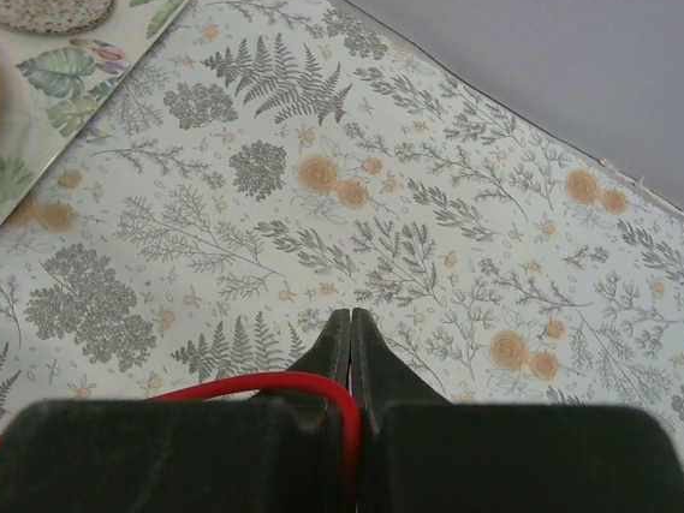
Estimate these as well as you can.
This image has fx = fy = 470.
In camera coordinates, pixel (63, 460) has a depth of 1.2 inches.
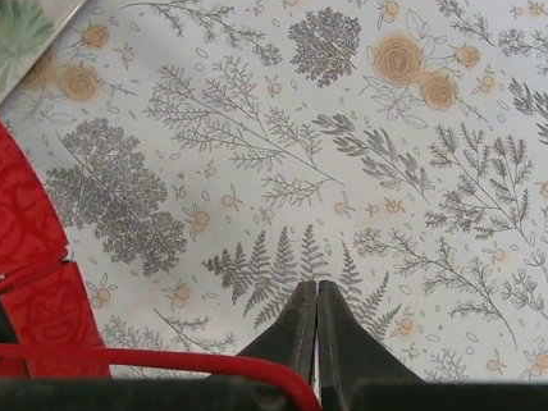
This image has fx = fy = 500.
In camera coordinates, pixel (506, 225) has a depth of 15.4 inches.
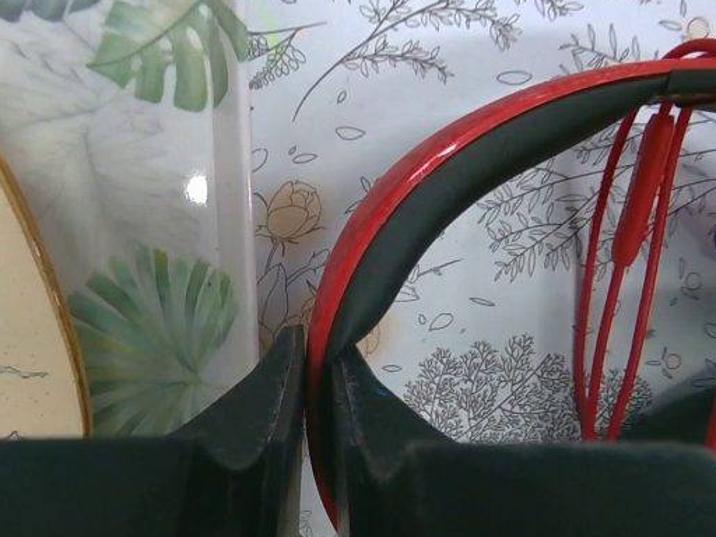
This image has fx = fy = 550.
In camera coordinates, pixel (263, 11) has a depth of 6.5 inches.
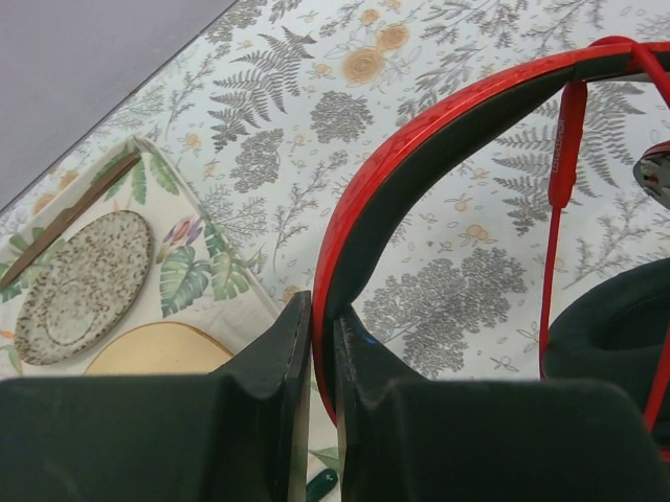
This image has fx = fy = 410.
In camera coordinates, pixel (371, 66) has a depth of 15.9 inches.
